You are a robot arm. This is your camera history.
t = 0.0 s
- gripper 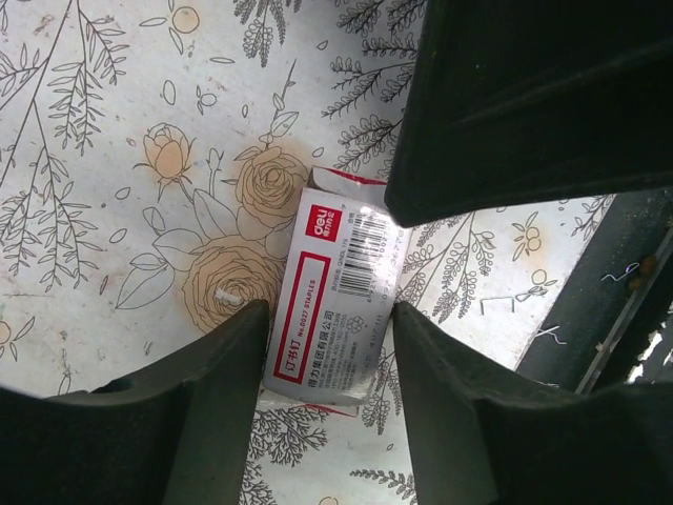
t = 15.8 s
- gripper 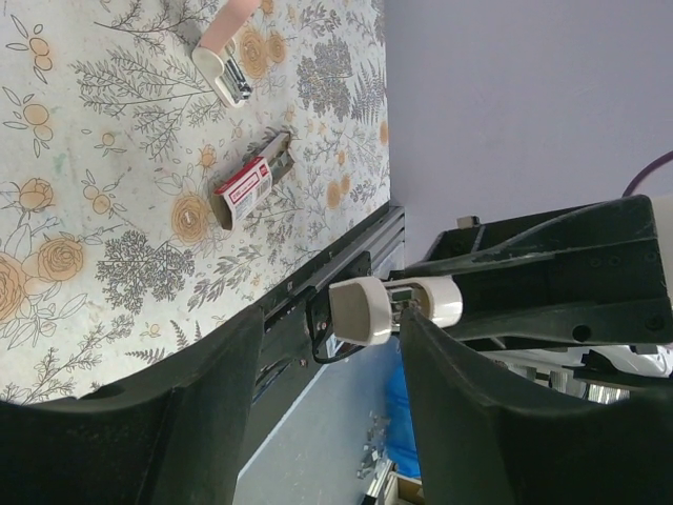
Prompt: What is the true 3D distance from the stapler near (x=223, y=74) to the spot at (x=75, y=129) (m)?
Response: 0.134

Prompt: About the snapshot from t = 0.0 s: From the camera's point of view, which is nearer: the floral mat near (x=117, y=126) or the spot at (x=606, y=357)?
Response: floral mat near (x=117, y=126)

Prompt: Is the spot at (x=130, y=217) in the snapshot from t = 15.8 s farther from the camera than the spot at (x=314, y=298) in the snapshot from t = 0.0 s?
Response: yes

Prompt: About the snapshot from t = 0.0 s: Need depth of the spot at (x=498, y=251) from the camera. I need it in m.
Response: 0.152

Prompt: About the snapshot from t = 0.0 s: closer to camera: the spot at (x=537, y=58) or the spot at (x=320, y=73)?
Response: spot at (x=537, y=58)

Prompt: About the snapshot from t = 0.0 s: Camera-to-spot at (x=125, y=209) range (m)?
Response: 0.147

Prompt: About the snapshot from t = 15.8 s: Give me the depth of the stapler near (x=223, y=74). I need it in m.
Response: 0.335

